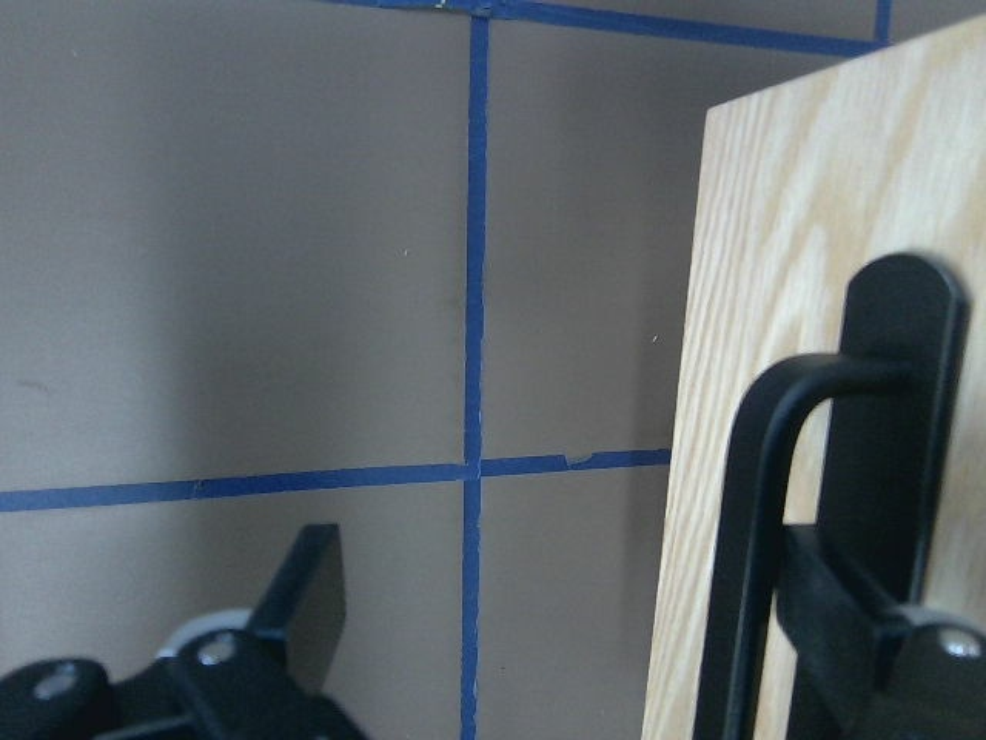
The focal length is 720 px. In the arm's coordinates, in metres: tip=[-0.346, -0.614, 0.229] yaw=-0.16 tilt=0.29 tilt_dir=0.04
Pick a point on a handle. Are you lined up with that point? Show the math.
Handle: at (754, 540)
Where the gripper would land: (413, 381)
Offset right in the picture ≈ 0.028 m
Offset up in the picture ≈ 0.010 m (as if seen from straight overhead; perspective puts the point's pixel below the landing spot)
Picture right, in the arm's axes = (cos(yaw), sin(yaw)) = (cos(-0.16), sin(-0.16)) = (0.987, -0.159)
Picture up, in the arm's axes = (-sin(yaw), cos(yaw)) = (0.159, 0.987)
Move = offset right × picture right + offset up × picture up = 0.028 × (0.987, -0.159) + 0.010 × (0.159, 0.987) = (0.029, 0.005) m
Goal = tip + move = (-0.346, -0.614) + (0.029, 0.005) = (-0.317, -0.609) m
Length of the move = √(0.029² + 0.005²) = 0.029 m
Lined up (within 0.02 m)? 0.029 ≥ 0.02, so no
